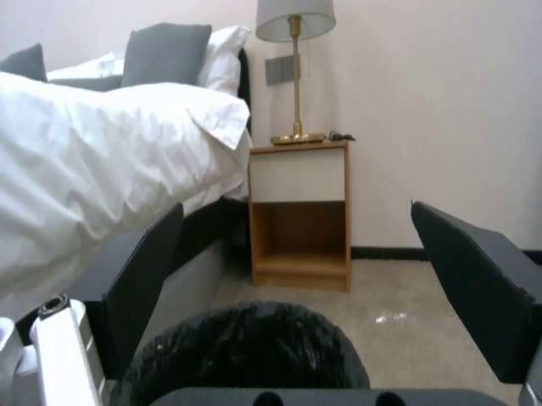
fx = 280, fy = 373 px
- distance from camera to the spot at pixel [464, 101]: 1.137m
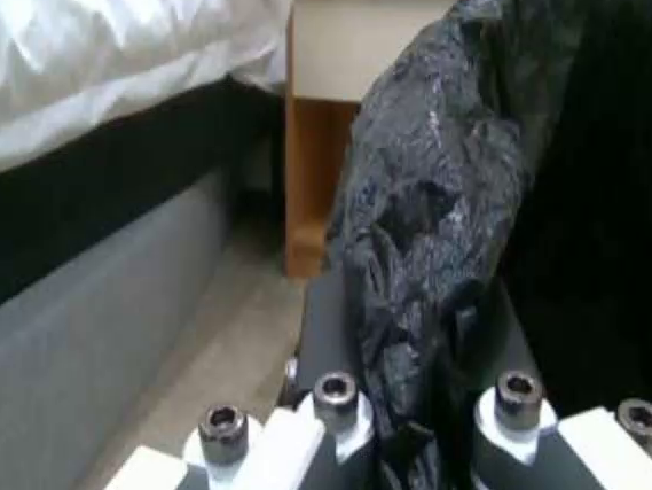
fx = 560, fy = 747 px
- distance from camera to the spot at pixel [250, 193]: 1.387m
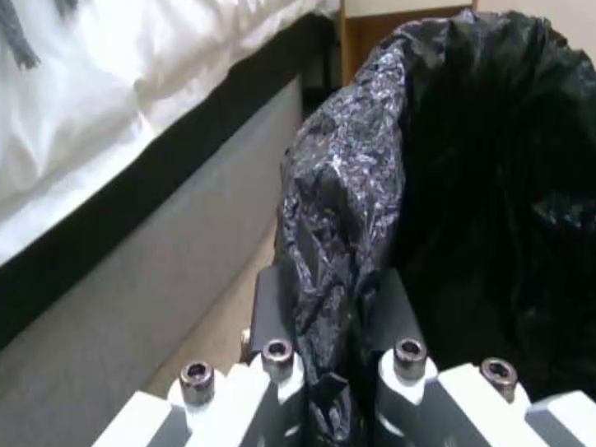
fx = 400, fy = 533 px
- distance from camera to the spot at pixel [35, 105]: 0.322m
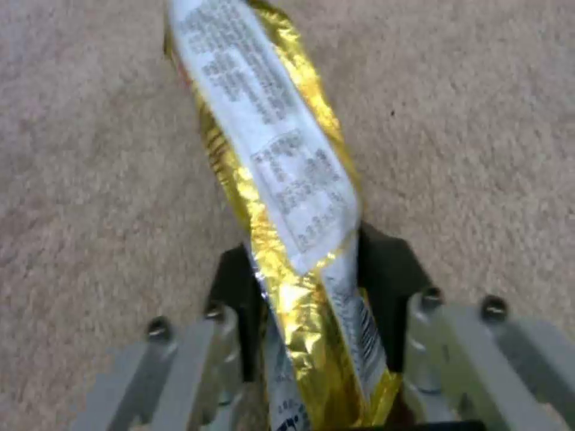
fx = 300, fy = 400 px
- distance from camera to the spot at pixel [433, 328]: 0.077m
